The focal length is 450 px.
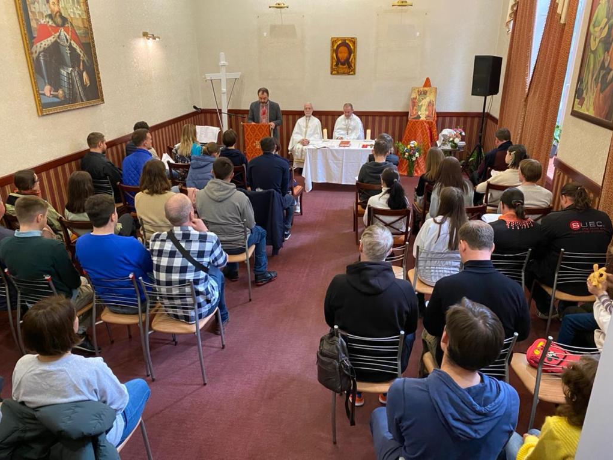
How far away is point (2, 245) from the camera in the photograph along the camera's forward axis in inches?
115

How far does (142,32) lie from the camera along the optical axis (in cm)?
669

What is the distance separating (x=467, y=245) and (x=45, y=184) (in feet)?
14.5

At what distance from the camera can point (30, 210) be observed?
2.88m

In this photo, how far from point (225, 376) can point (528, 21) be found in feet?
20.3

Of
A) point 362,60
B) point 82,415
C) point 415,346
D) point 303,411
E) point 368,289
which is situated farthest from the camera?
point 362,60

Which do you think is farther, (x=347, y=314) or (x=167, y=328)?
(x=167, y=328)

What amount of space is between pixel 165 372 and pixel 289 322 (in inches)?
41.5

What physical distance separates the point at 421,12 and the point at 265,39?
2.93m

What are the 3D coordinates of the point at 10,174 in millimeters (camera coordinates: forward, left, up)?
(4295, 2843, 533)

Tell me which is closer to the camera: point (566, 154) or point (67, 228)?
point (67, 228)

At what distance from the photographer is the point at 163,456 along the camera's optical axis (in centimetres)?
248

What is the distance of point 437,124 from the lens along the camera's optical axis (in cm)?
874

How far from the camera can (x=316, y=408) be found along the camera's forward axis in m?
2.83

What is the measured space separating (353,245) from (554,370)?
10.1 ft

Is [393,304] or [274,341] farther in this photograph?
[274,341]

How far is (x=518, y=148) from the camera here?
4712 mm

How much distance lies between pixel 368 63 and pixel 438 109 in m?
1.60

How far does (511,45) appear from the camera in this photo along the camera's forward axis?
23.1 feet

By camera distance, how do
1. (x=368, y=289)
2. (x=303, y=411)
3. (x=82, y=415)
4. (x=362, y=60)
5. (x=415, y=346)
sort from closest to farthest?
1. (x=82, y=415)
2. (x=368, y=289)
3. (x=303, y=411)
4. (x=415, y=346)
5. (x=362, y=60)

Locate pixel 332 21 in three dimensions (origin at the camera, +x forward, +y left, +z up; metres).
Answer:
(8.35, -0.48, 3.88)

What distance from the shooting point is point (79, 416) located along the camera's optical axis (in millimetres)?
1684

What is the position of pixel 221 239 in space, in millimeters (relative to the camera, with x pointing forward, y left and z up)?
(3925, 743, -87)
